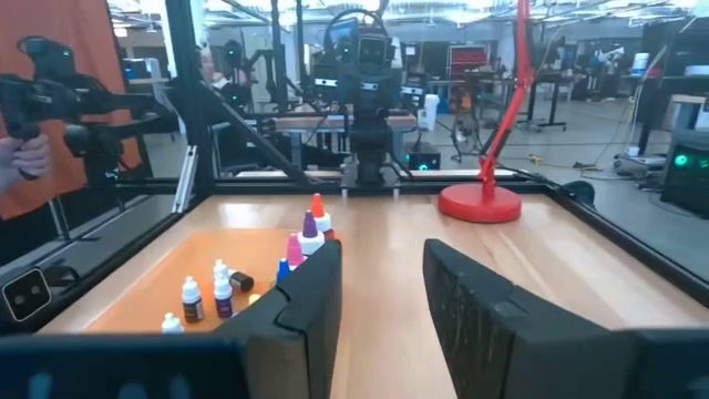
Which direction along each gripper axis, and how far, to get the fingertips on the small bottle at pixel (193,306)? Round it. Write numbers in words.

Left: seven inches, down: seven inches and forward: nine inches.

